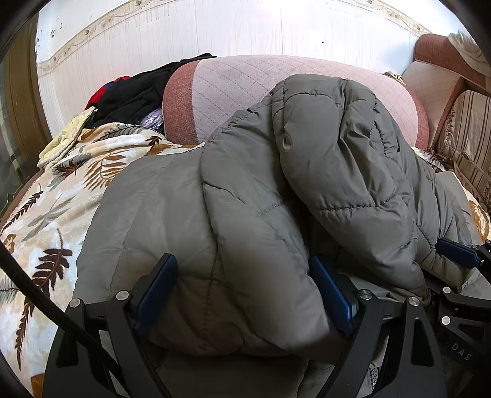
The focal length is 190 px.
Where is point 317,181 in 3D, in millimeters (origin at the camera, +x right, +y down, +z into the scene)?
(35, -11, 86)

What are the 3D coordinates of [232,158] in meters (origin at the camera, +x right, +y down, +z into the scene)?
(-0.007, -0.029, 0.116)

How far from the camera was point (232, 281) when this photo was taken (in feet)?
0.28

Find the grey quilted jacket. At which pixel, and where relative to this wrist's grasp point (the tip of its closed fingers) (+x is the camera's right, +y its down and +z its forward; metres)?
(245, 214), offset (0.001, -0.030, -0.033)

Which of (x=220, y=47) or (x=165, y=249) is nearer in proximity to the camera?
(x=165, y=249)

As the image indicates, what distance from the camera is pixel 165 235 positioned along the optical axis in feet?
0.36

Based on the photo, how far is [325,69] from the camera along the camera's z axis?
0.34 m

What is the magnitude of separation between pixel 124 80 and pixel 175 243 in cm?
70.8

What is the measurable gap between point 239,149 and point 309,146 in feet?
0.15

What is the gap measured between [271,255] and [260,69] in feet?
1.38

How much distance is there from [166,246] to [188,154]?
3.82 inches

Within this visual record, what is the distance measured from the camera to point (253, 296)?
0.255ft

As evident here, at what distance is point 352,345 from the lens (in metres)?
0.04

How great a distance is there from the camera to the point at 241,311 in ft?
0.26

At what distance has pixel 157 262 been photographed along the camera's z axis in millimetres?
91

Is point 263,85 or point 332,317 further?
point 263,85

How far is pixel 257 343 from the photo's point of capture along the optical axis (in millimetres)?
70

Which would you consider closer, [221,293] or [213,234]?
[221,293]
